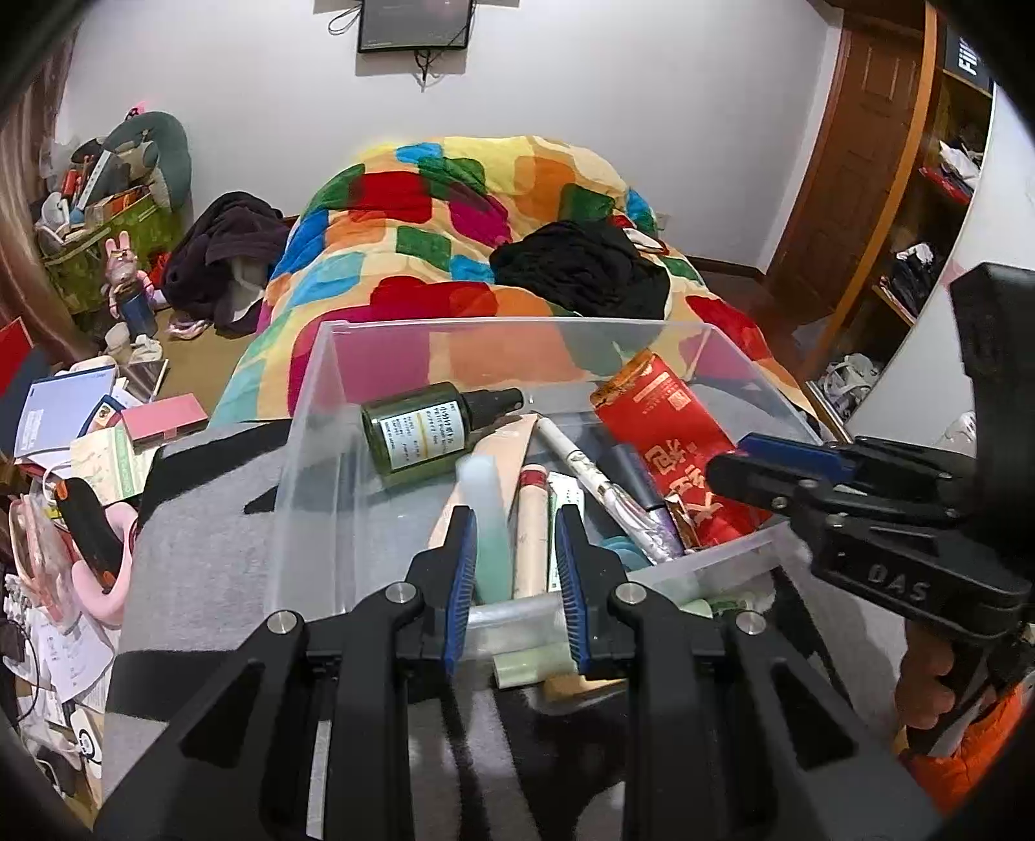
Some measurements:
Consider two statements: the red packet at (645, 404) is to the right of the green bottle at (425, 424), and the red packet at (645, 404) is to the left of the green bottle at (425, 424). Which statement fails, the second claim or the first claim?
The second claim.
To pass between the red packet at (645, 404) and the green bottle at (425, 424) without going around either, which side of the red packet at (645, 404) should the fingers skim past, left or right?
Left.
